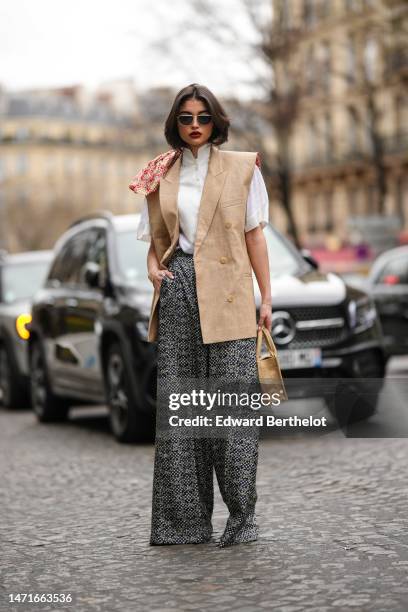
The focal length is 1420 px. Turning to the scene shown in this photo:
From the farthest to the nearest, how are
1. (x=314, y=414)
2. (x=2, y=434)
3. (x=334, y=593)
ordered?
(x=2, y=434)
(x=314, y=414)
(x=334, y=593)

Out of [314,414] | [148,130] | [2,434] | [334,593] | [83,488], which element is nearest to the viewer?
[334,593]

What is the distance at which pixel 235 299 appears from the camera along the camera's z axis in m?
5.72

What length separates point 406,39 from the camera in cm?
4059

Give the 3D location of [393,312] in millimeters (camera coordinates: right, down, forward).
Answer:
(2253, 77, 16922)

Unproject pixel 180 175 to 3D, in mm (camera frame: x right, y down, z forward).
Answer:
(-97, -538, 5863)

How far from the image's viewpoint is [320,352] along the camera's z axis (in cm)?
1006

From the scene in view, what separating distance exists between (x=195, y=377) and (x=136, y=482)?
2385 mm

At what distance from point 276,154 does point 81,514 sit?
1525 inches

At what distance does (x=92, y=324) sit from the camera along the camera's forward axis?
11.0 metres

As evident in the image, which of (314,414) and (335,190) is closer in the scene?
(314,414)

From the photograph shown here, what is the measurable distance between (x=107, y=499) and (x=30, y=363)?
5816mm

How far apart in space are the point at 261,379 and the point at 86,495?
228 centimetres

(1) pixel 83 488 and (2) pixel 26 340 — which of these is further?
(2) pixel 26 340

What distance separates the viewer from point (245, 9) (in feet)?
137

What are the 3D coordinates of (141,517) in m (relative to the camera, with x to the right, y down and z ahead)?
(-0.30, 1.01, 6.77)

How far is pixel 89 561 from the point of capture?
565 centimetres

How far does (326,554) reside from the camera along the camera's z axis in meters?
5.52

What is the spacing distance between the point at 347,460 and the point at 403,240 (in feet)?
156

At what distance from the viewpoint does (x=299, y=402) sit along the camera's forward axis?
444 inches

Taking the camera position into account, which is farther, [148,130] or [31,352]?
[148,130]

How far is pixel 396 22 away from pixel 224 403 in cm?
2767

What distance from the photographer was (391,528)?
6.04m
